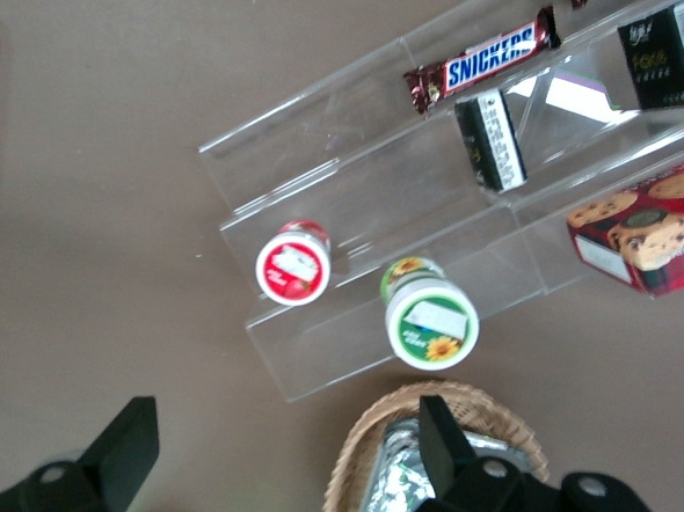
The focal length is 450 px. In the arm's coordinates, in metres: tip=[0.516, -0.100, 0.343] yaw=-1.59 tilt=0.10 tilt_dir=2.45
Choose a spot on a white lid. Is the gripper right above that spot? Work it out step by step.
White lid: at (293, 263)
Spot straight below the gripper: (321, 268)
Error right in the picture: about -0.020 m
Error up in the picture: about 0.004 m
Picture right, in the arm's axes = (cos(yaw), sin(yaw)) = (cos(-1.59), sin(-1.59)) = (-0.019, -1.000)
Picture up, in the arm's axes = (-sin(yaw), cos(yaw)) = (1.000, -0.019)
Move = error right * picture right + error up * picture up = -0.020 * (-0.019, -1.000) + 0.004 * (1.000, -0.019) = (0.004, 0.020) m
New position = tip + move = (0.516, -0.100) + (0.004, 0.020) = (0.520, -0.080) m
Length of the move = sqrt(0.004^2 + 0.020^2) = 0.02040 m
Lined up (within 0.02 m)? 0.02040 >= 0.02, so no
